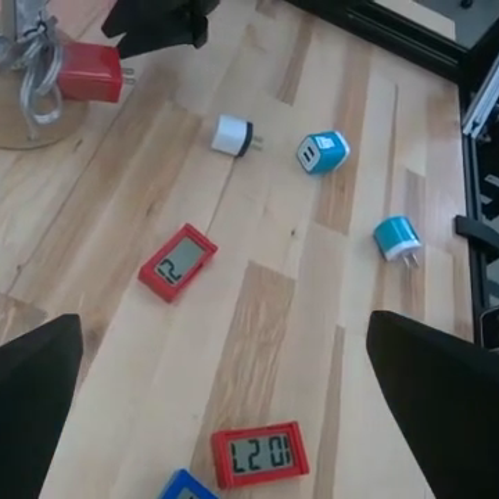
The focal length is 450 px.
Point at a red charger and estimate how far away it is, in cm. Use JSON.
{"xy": [90, 78], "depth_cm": 37.6}
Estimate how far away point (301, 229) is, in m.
0.44
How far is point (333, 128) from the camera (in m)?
0.53
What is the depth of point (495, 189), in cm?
77.3
